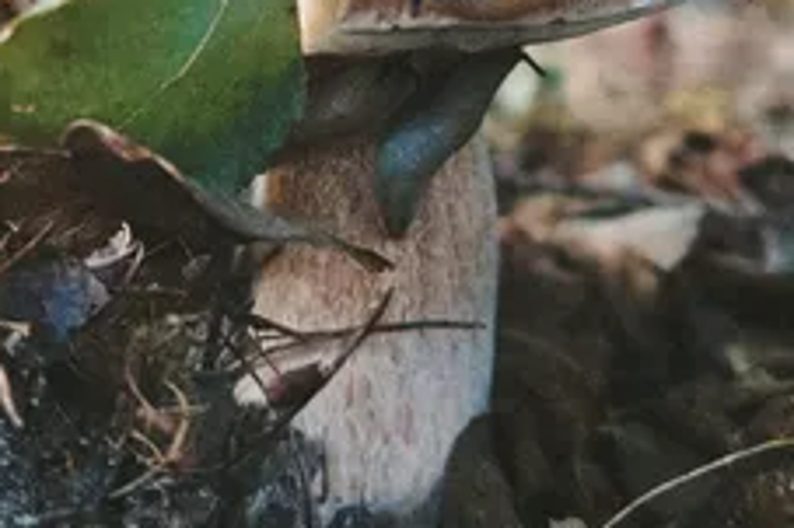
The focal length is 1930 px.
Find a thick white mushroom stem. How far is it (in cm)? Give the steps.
Pixel: (410, 337)
Edges: (376, 145), (383, 508)
Apparent span = √((383 - 376)² + (508 - 145)²) = 363 px
True span ≈ 4.9 cm
Depth = focal length · true span / apparent span = 1930 · 4.9 / 363 = 26.1 cm
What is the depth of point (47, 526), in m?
0.21
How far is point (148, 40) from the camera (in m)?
0.20
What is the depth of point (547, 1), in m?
0.22
